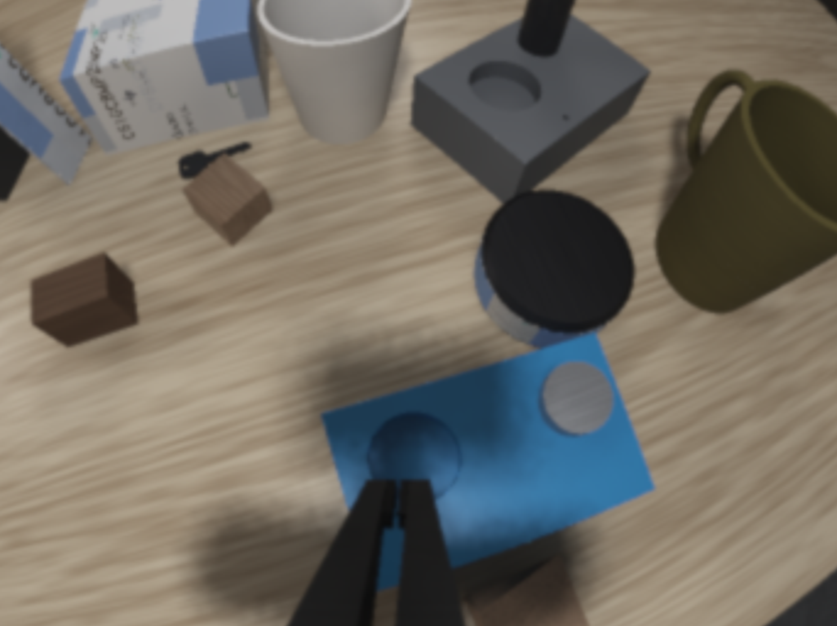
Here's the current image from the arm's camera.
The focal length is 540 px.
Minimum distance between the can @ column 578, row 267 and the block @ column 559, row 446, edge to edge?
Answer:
about 0.2 in
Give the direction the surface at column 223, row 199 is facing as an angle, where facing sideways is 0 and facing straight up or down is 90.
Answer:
about 90°
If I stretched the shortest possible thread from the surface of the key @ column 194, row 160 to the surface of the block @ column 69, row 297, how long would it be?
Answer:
about 2.9 in
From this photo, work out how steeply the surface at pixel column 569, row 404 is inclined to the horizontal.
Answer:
about 0°
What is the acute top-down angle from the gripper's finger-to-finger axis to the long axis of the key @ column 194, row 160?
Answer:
about 20°
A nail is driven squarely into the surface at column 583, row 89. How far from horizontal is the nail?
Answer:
about 90°
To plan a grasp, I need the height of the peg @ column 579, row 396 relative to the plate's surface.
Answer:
about 0.4 in
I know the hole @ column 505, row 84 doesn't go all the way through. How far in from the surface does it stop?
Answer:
about 0.6 in
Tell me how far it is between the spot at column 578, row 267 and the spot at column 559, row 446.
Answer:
about 3.8 in
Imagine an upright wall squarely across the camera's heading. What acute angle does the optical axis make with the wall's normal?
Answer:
about 68°
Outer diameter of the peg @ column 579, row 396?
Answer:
about 1.3 in
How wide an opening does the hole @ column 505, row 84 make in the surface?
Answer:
about 1.7 in
